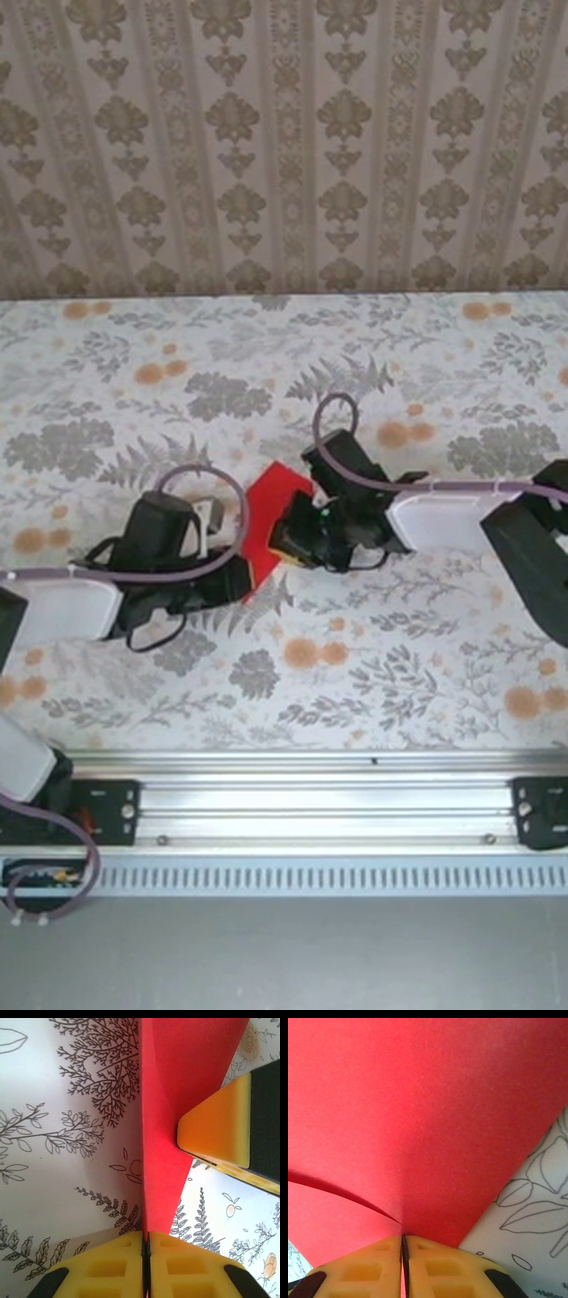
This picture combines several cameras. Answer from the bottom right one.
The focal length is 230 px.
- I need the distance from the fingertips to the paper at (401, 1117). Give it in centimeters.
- 5.4 cm from the fingertips.
